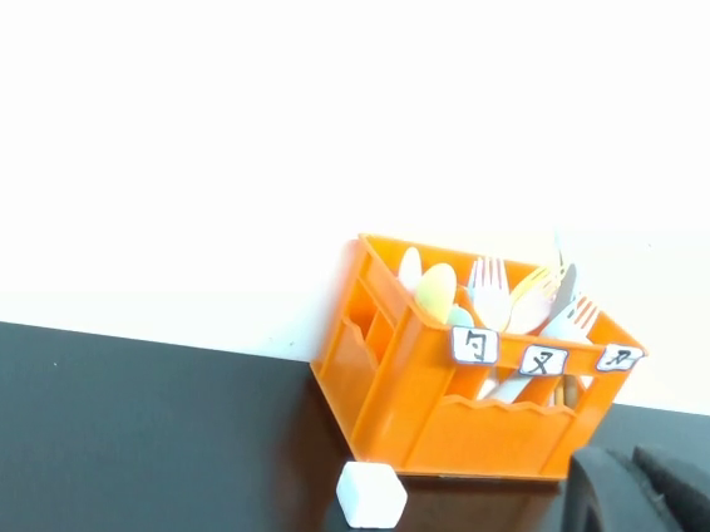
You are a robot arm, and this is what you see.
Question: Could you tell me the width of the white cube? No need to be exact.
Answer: About 49 mm across.

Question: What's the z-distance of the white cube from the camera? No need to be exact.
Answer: 507 mm or so.

